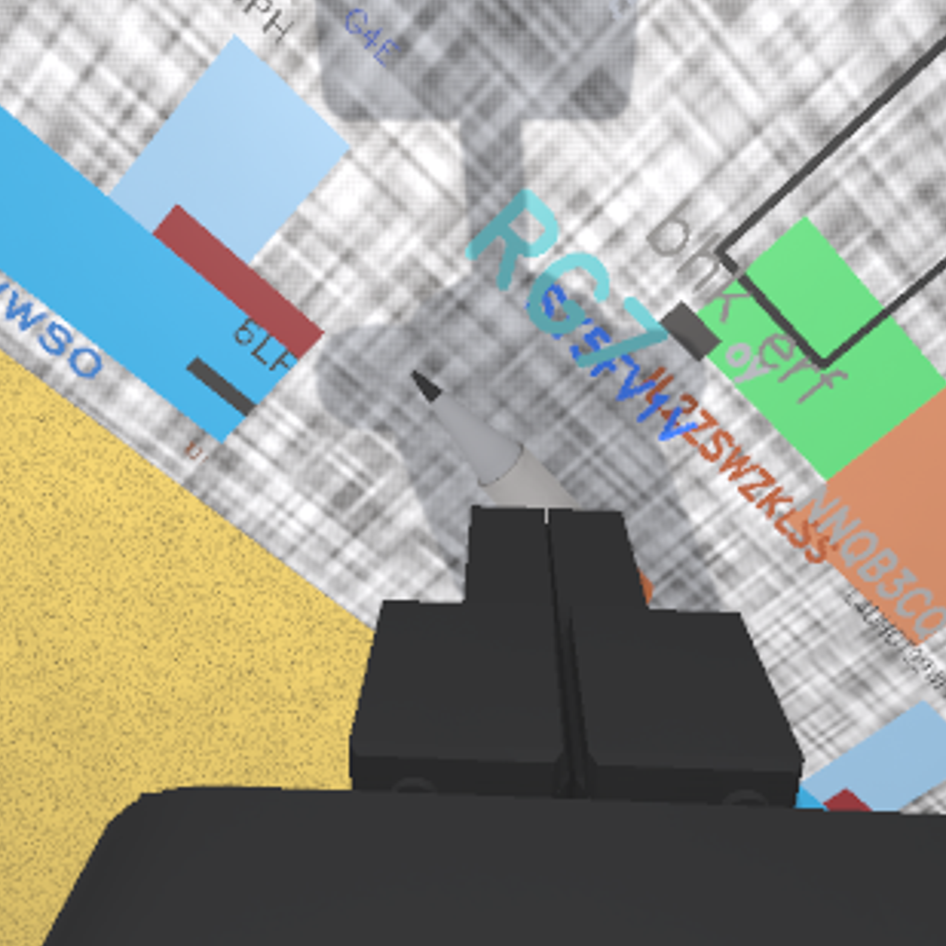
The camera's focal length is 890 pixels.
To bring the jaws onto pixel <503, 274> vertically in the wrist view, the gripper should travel 1.1 inches up.
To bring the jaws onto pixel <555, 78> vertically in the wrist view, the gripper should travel 3.2 inches up.
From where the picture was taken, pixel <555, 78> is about 9.3 inches away.
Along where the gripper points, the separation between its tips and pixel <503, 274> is 4.3 inches.
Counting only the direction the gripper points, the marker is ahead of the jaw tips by 3.8 inches.
